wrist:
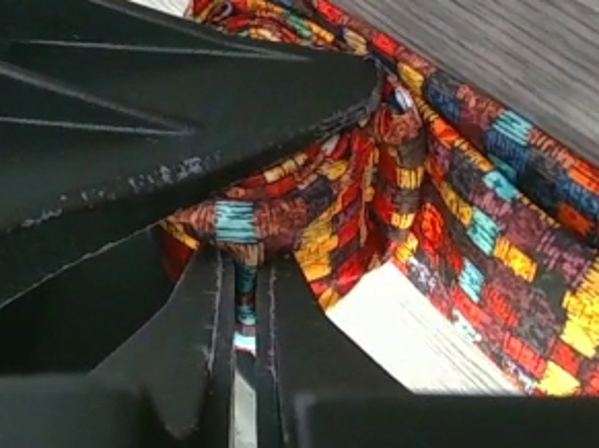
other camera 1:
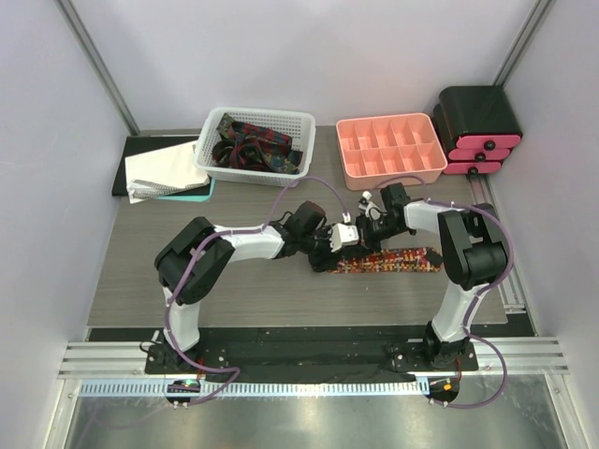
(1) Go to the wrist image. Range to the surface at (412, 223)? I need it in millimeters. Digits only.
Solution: 157
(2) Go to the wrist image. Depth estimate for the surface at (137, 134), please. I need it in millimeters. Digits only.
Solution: 136
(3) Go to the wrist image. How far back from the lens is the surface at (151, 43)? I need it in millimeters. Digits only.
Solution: 151
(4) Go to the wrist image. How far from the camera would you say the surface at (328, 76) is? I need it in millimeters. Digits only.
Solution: 142
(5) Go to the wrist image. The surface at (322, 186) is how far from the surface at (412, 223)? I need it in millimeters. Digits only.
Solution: 24
